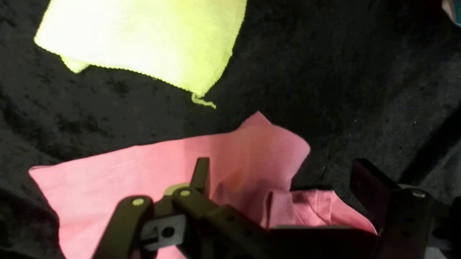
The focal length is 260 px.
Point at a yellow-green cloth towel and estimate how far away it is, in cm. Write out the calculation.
Location: (165, 39)
Opposite edges: (45, 49), (231, 49)
Size in the image = 231 − 45 = 186 px
Physical size ≈ 12.4 cm
Depth = focal length × physical size ÷ size in the image = 260 × 12.4 ÷ 186 = 17.3 cm
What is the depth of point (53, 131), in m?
0.21
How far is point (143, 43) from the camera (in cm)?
17.6
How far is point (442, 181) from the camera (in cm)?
24.3
